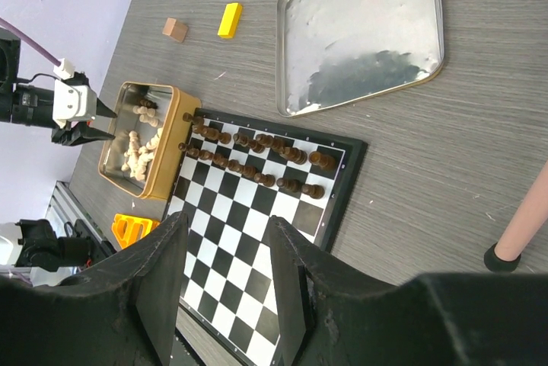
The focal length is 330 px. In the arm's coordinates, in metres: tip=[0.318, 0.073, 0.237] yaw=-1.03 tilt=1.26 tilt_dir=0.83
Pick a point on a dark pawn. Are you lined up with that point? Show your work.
Dark pawn: at (313, 190)
Where the gripper would land, going straight down: (384, 249)
Error right in the image: about -0.054 m
Error up in the image: about 0.059 m
Image right, in the arm's axes = (cos(yaw), sin(yaw)) = (cos(-1.03), sin(-1.03)) = (0.515, -0.857)
Image up, in the arm's axes = (-sin(yaw), cos(yaw)) = (0.857, 0.515)
Move = error right * image right + error up * image up = -0.054 * (0.515, -0.857) + 0.059 * (0.857, 0.515) = (0.023, 0.077) m
New position = tip + move = (0.318, 0.073) + (0.023, 0.077) = (0.341, 0.150) m
Length of the move = sqrt(0.023^2 + 0.077^2) = 0.080 m
Lined up (within 0.02 m)? 0.080 >= 0.02, so no
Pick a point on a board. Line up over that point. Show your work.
Board: at (227, 205)
Where the gripper would land, going straight down: (384, 249)
Error right in the image: about -0.189 m
Error up in the image: about 0.064 m
Image right, in the arm's axes = (cos(yaw), sin(yaw)) = (cos(-1.03), sin(-1.03)) = (0.515, -0.857)
Image up, in the arm's axes = (-sin(yaw), cos(yaw)) = (0.857, 0.515)
Move = error right * image right + error up * image up = -0.189 * (0.515, -0.857) + 0.064 * (0.857, 0.515) = (-0.042, 0.195) m
New position = tip + move = (0.318, 0.073) + (-0.042, 0.195) = (0.276, 0.268) m
Length of the move = sqrt((-0.042)^2 + 0.195^2) = 0.199 m
Lined up before the move (within 0.02 m)? 0.199 >= 0.02, so no
